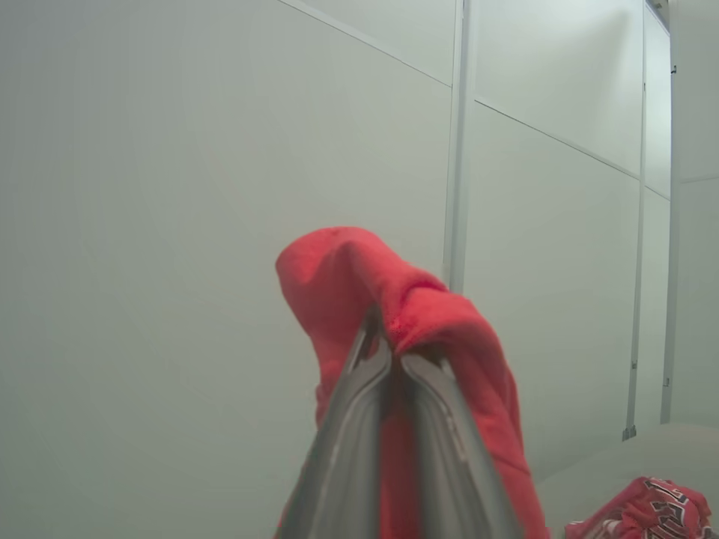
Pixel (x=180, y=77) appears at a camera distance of 49cm.
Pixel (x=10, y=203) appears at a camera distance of 42cm.
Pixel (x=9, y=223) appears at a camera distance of 42cm.
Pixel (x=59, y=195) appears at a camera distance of 44cm.
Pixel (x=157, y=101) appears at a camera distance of 48cm.
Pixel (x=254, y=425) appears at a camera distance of 59cm.
